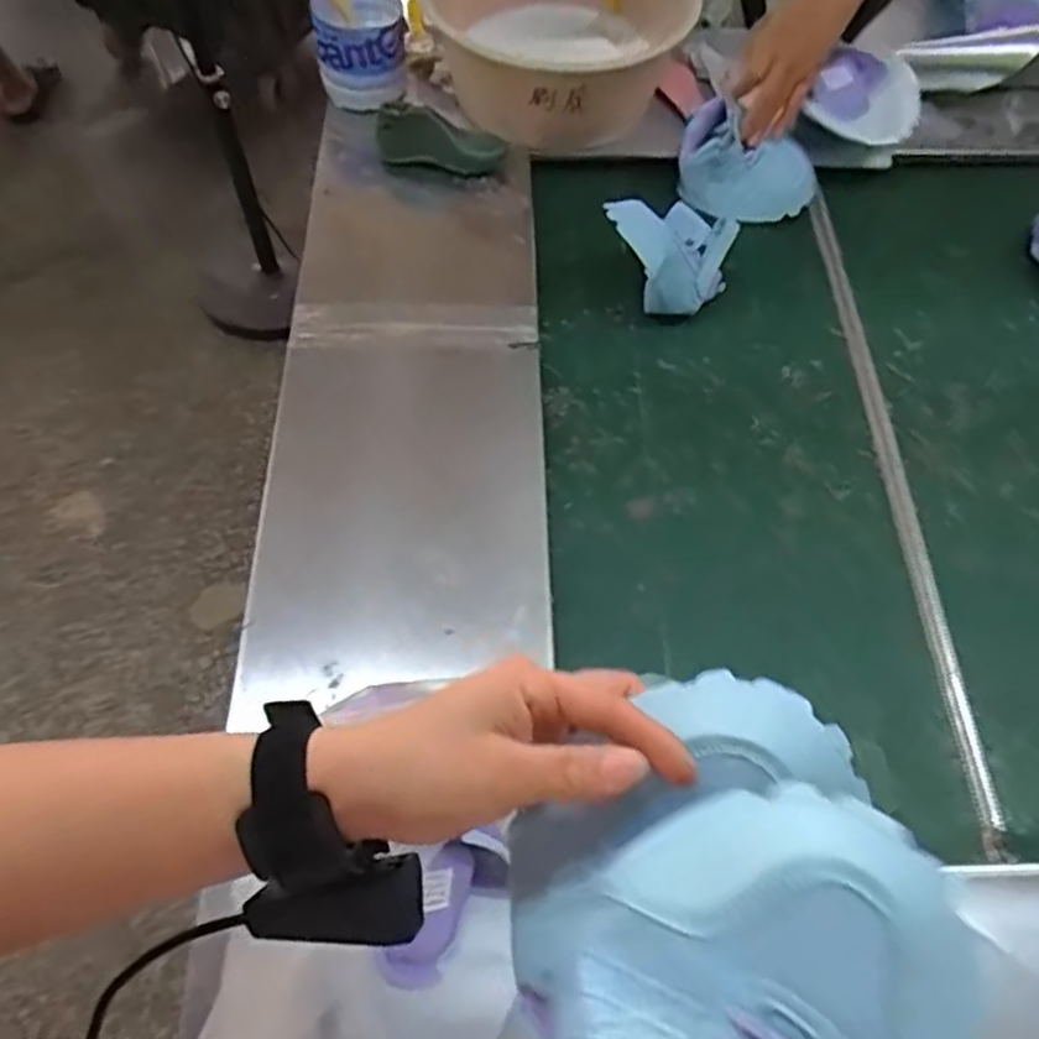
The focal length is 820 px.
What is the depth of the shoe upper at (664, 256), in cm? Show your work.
Edge pixels: (614, 225), (740, 225)
True size ≈ 12.7 cm
Size in pixels = 740 − 614 = 126 px
Distance from the camera = focal length × true size / size in pixels = 820 × 12.7 / 126 = 82.7 cm
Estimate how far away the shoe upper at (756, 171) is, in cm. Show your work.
Edge pixels: (678, 171), (815, 171)
True size ≈ 15.2 cm
Size in pixels = 815 − 678 = 137 px
Distance from the camera = focal length × true size / size in pixels = 820 × 15.2 / 137 = 91.0 cm
